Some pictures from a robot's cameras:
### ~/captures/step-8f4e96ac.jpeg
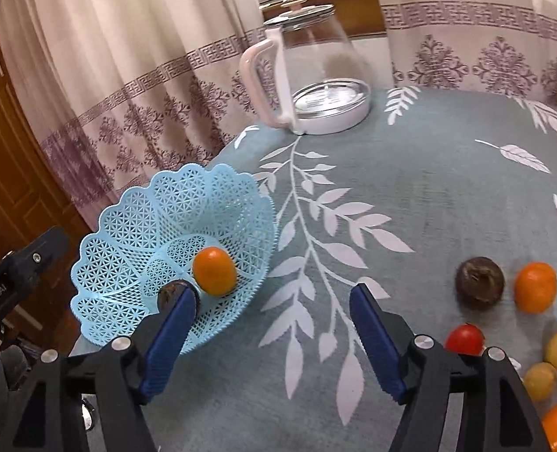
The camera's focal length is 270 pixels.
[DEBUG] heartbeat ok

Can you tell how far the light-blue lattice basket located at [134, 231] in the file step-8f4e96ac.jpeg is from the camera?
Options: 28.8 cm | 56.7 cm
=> 28.8 cm
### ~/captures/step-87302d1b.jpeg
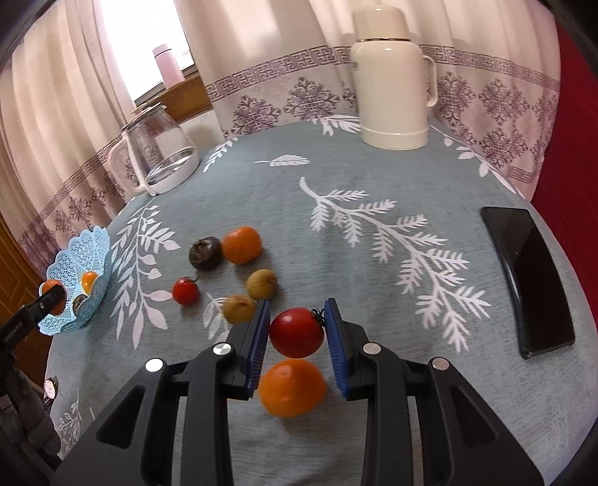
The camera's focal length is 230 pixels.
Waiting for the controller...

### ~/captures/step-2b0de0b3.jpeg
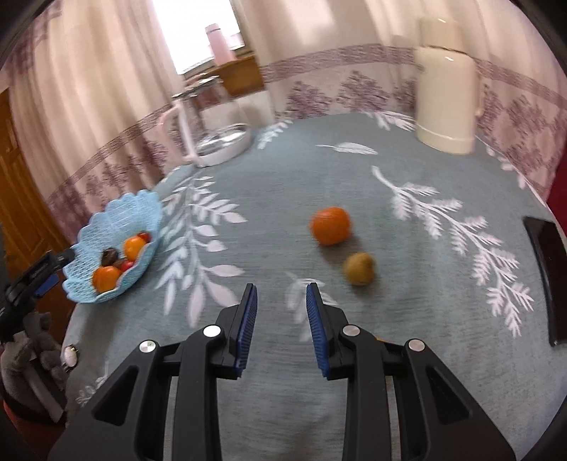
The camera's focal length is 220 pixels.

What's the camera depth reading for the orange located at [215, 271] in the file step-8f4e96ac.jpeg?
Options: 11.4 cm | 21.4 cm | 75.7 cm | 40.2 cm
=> 21.4 cm
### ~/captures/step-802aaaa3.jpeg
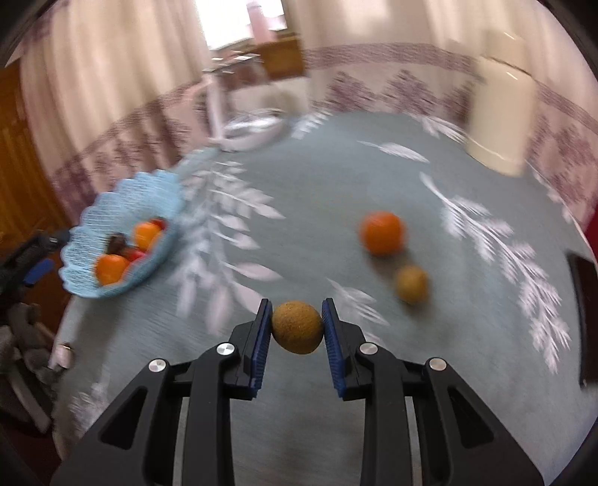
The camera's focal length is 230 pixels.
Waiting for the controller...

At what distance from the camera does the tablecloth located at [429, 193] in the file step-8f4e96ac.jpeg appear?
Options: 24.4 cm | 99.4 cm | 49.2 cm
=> 24.4 cm
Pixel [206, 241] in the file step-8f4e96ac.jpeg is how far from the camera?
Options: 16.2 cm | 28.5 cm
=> 28.5 cm
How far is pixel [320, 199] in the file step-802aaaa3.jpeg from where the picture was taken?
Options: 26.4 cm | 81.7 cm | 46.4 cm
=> 26.4 cm
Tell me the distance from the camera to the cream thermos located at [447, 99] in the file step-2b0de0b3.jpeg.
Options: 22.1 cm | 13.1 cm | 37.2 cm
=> 22.1 cm
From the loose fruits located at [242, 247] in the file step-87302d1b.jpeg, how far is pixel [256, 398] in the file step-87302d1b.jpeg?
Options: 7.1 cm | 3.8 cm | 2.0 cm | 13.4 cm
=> 13.4 cm
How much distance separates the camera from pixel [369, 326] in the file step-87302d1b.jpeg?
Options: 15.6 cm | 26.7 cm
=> 15.6 cm
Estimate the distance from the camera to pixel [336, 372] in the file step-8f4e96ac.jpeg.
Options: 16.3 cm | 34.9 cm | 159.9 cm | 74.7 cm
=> 16.3 cm
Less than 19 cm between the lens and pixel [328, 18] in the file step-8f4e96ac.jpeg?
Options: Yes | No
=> No
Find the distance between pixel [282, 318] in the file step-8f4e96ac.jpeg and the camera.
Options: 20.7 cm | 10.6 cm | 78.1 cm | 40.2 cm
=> 20.7 cm
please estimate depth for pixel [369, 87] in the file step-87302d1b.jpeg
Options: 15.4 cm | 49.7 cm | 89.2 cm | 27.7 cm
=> 27.7 cm
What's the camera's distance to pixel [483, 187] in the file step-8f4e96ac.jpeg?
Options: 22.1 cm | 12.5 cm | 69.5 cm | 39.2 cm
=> 22.1 cm
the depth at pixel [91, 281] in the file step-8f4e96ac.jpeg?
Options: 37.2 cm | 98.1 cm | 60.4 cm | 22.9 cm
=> 22.9 cm
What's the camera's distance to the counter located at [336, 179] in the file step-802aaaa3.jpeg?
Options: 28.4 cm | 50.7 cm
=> 28.4 cm
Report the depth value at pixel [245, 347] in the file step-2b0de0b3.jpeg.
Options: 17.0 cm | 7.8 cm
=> 7.8 cm
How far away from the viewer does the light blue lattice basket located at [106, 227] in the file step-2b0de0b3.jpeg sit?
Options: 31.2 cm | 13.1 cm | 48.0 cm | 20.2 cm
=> 31.2 cm
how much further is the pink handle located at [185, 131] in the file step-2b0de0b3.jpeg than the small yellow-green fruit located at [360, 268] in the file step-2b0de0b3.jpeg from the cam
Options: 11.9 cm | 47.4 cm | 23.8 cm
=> 23.8 cm
